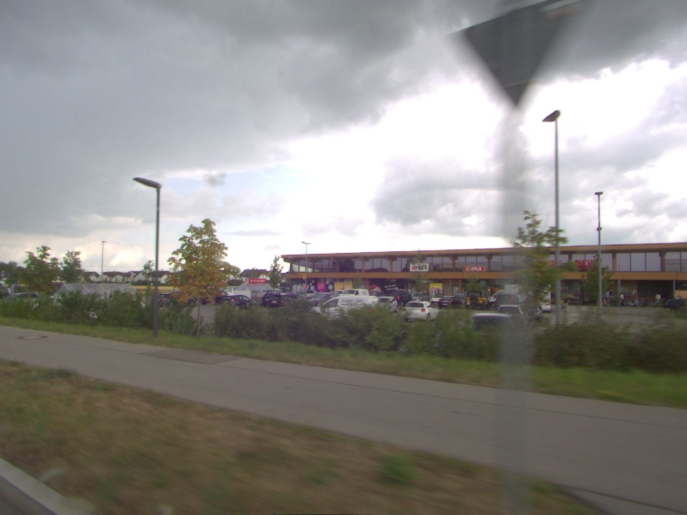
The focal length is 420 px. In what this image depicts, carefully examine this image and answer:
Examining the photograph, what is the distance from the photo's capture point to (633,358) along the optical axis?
9361mm

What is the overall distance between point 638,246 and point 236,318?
63092 millimetres

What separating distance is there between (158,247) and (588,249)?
6503cm

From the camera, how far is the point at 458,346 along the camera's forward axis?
1072 centimetres

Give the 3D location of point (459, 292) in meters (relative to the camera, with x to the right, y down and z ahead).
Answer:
(17.73, 5.19, 65.99)

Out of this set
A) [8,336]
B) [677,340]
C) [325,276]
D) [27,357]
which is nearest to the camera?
[27,357]

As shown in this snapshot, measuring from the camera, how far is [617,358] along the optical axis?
9.26 m

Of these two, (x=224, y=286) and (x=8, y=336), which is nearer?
(x=8, y=336)

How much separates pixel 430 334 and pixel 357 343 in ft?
6.13

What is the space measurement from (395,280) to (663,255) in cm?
3678

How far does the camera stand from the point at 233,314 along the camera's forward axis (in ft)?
49.7

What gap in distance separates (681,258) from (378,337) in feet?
217

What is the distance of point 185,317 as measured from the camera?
55.9 ft

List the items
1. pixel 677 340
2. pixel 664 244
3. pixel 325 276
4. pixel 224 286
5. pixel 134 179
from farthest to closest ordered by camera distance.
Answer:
pixel 325 276, pixel 664 244, pixel 224 286, pixel 134 179, pixel 677 340

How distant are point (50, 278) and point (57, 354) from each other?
2130cm

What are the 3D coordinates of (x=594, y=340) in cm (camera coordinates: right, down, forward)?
(506, 163, 885)

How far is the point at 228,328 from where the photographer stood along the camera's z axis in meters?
14.5

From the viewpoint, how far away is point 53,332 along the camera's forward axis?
40.3 ft

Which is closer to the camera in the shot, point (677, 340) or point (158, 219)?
point (677, 340)

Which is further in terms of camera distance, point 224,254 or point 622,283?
point 622,283

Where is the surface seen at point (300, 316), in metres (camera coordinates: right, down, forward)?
(-1.26, 1.65, 12.23)

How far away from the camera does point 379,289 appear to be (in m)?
72.6

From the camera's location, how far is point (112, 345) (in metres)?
9.85
